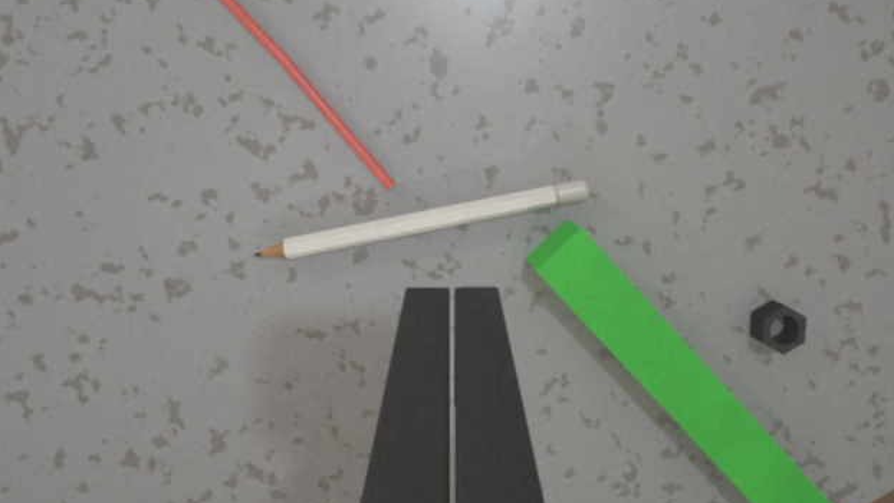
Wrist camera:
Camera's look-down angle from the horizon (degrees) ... 78 deg
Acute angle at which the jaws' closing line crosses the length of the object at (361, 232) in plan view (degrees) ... 11 deg
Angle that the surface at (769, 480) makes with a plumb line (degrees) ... 90 deg
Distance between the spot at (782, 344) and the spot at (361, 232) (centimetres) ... 15.7 cm
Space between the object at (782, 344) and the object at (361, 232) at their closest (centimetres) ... 7.8 cm
